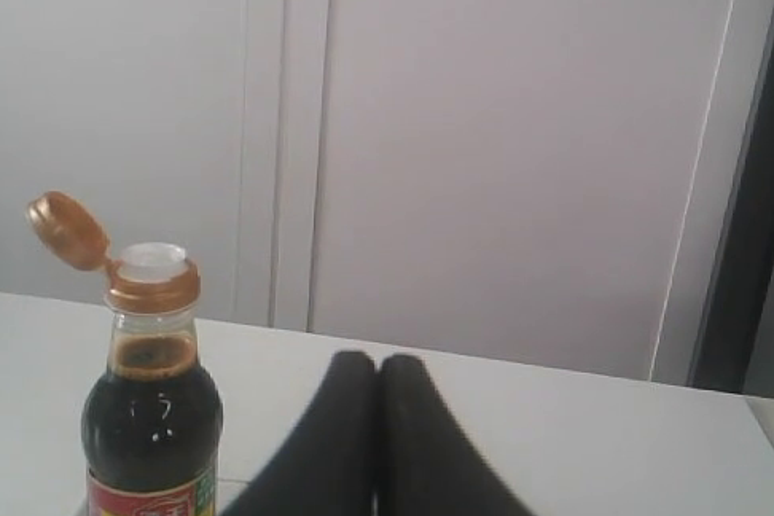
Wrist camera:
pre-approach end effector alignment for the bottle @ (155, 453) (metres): 0.10 left, 0.16 down
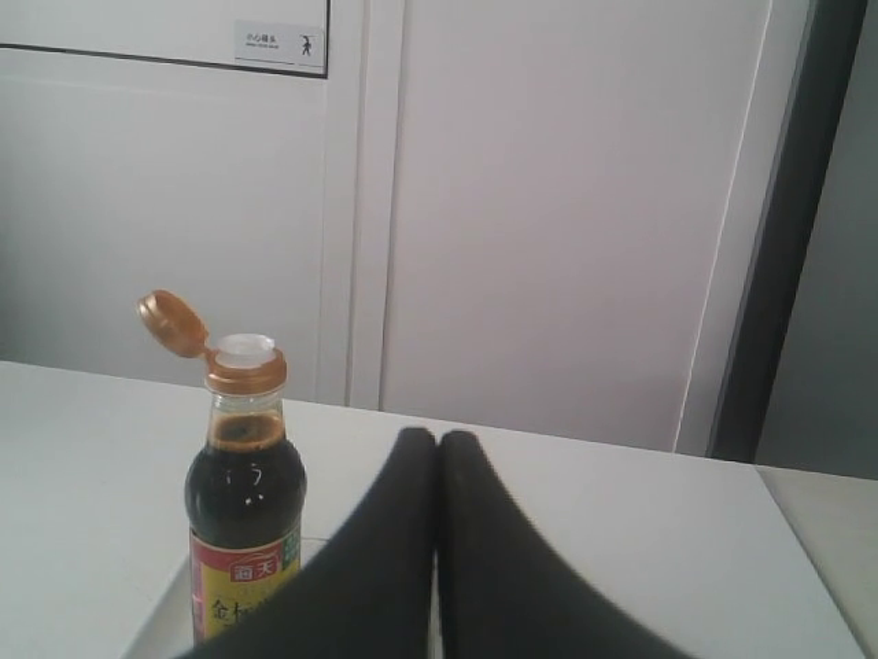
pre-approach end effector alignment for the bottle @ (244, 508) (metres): 0.10 left, 0.16 down
